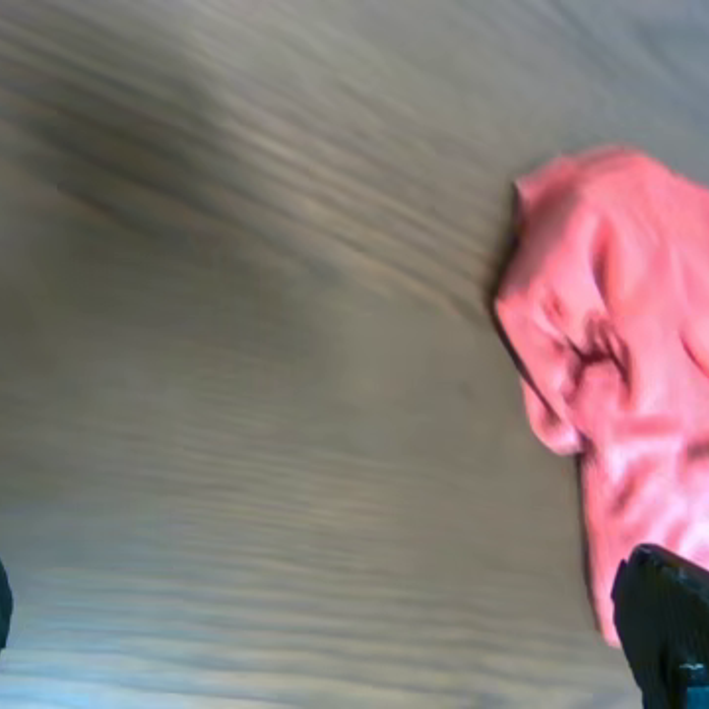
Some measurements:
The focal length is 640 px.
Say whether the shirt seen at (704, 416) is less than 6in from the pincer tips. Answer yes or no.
No
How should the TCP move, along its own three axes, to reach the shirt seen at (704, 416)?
Right 9.2in, down 5.0in, forward 10.1in
